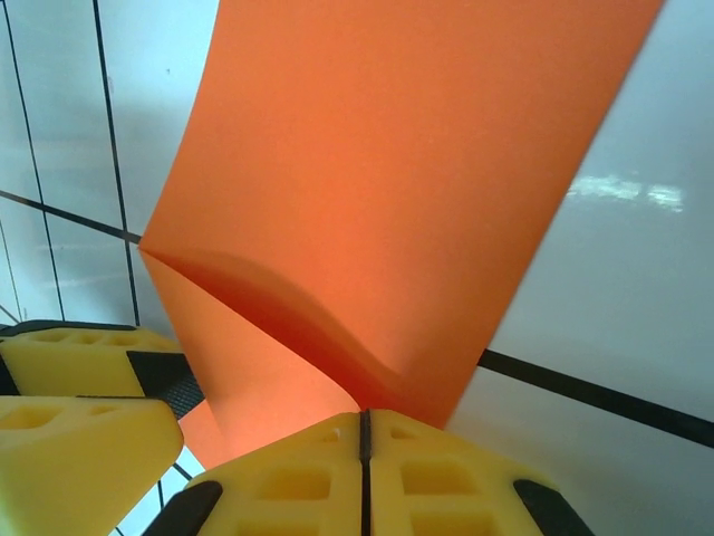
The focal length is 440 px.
[request] What's the distance from my viewpoint to the surface at (604, 338) in inches? No need to be exact. Just the number.
[reply] 3
[request] what is distance of the sheet at (391, 166) to the camera
Use inches. No need to be exact. Just the number.
[reply] 4
[request] Next, the distance between the surface at (440, 160) and the surface at (570, 127). Use inches. No need to be exact. Just the number.
[reply] 1
[request] How far from the camera would you say the surface at (176, 371) is in inches? No need to be exact. Just the number.
[reply] 6
[request] What depth does the camera see the surface at (190, 337) at in inches? No need to be exact. Just the number.
[reply] 5
